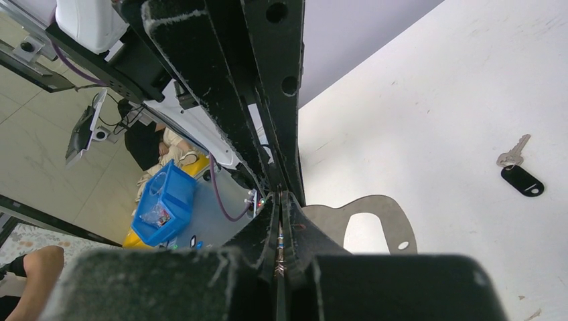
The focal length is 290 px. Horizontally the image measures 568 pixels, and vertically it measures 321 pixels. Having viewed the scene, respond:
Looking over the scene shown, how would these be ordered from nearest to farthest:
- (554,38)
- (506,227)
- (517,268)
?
(517,268) < (506,227) < (554,38)

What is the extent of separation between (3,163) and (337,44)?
267.4cm

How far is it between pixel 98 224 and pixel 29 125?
999 mm

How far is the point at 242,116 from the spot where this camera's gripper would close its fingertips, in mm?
46

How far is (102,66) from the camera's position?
36.9 centimetres

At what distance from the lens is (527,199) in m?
0.32

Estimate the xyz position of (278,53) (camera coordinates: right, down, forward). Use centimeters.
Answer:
(-0.2, -4.4, 11.6)

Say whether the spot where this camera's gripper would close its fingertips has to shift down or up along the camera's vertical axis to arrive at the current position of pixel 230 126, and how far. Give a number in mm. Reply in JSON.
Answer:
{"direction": "up", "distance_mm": 35}

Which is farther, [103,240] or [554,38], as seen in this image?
[103,240]

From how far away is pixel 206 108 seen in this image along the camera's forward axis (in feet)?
0.41

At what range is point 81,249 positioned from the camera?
89.51 inches

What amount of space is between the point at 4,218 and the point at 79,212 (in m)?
0.46

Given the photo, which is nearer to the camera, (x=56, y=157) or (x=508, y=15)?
(x=508, y=15)

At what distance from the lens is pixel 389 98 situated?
0.58 m

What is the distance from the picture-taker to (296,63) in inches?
4.77

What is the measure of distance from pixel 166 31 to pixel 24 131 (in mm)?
3081

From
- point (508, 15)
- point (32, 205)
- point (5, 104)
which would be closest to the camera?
point (508, 15)

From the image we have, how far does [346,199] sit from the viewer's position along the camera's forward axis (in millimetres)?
505

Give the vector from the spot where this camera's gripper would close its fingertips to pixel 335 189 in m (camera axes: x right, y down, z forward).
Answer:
(0.096, 0.032, 0.389)

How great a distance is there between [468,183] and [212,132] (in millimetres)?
410

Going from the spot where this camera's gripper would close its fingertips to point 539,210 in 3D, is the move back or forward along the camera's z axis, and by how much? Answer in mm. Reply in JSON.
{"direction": "forward", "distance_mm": 160}

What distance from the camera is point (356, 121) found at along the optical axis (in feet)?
2.00

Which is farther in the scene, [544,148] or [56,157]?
[56,157]

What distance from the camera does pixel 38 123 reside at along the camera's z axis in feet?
8.02

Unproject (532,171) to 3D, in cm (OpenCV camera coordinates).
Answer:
(29.0, 1.0, 33.5)

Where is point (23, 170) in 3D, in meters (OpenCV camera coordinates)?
(-2.026, 0.061, 2.225)

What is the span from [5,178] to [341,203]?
270.7 cm
